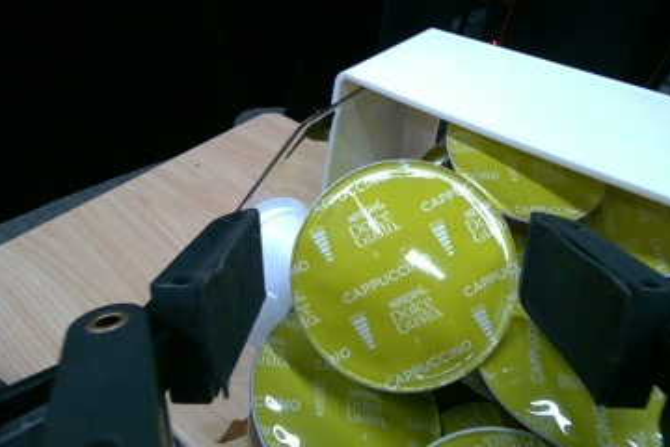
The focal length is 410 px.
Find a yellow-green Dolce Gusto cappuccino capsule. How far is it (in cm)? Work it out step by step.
Location: (404, 280)
Opposite edges: (405, 161), (405, 392)
Span in the image = 392 − 161 = 231 px
Actual span ≈ 5.3 cm
Distance = focal length × actual span ÷ span in the image = 410 × 5.3 ÷ 231 = 9.4 cm
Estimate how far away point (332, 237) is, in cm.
9.4
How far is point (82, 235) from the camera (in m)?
0.407
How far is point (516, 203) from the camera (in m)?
0.120
